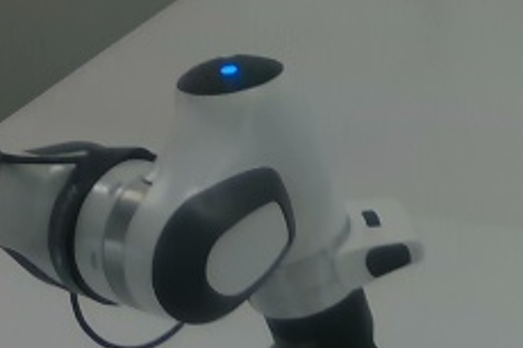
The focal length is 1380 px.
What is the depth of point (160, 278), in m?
0.829
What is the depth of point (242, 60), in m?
0.884
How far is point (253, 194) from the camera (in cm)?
85.2
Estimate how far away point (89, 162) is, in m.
0.890
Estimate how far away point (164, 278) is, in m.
0.829
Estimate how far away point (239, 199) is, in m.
0.846
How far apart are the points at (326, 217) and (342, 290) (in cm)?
5.7
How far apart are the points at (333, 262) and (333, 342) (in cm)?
6.9
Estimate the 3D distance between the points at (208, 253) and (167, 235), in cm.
2.7
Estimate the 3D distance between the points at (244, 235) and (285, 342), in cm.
15.3
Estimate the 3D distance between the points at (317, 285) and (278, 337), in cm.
6.6
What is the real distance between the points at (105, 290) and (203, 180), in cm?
9.7
